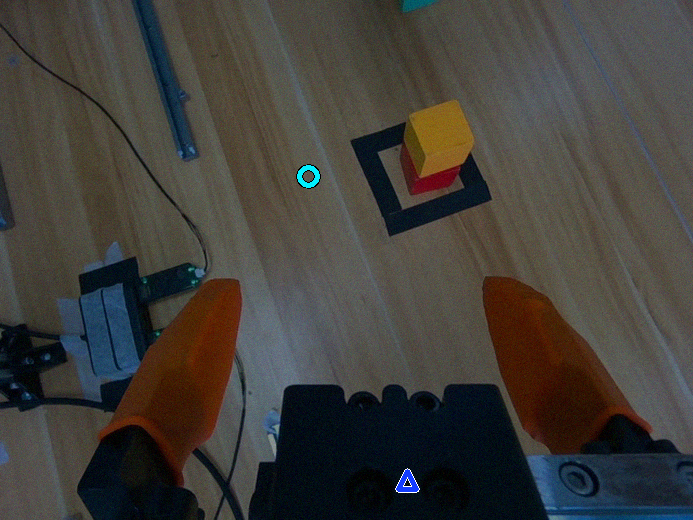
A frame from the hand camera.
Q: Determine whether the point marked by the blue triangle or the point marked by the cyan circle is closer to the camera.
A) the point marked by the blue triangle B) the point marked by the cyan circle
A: A
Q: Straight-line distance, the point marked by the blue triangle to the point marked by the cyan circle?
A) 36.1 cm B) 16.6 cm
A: A
